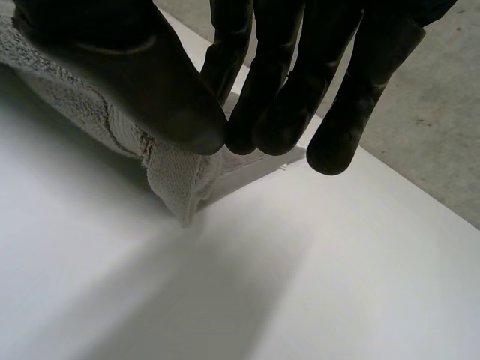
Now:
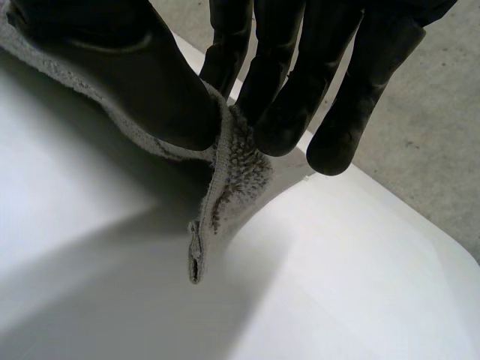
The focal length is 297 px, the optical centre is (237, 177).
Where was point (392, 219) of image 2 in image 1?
[389, 206]
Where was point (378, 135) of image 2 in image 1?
[385, 113]
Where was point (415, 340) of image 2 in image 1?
[371, 346]
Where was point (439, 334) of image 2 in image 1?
[406, 338]
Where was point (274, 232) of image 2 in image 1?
[219, 234]
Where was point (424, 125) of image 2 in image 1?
[436, 100]
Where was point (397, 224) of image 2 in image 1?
[393, 212]
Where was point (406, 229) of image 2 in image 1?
[405, 217]
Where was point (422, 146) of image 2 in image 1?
[434, 124]
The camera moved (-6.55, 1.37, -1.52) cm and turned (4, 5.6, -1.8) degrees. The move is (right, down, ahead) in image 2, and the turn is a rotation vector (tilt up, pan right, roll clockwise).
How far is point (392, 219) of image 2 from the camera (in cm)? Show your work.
In image 1: (389, 206)
Lens distortion: small
With the camera's turn undone = (389, 206) rotated by (-4, -5.6, 1.8) degrees = (354, 230)
Shift in x = 354 - 392 = -38 px
Pixels from centre = 354 - 237 = 117 px
Depth = (focal length · move right - pixels from centre · move ahead) / shift = (297 · (-6.55) - 117 · (-1.52)) / (-38) = (-1945.35 - (-177.84)) / (-38) = -1767.51 / (-38) = 46.5 cm
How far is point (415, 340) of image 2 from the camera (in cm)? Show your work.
In image 1: (371, 346)
Lens distortion: small
With the camera's turn undone = (371, 346) rotated by (-4, -5.6, 1.8) degrees = (337, 371)
Shift in x = 337 - 415 = -78 px
Pixels from centre = 337 - 237 = 100 px
Depth = (focal length · move right - pixels from centre · move ahead) / shift = (297 · (-6.55) - 100 · (-1.52)) / (-78) = (-1945.35 - (-152)) / (-78) = -1793.35 / (-78) = 23.0 cm
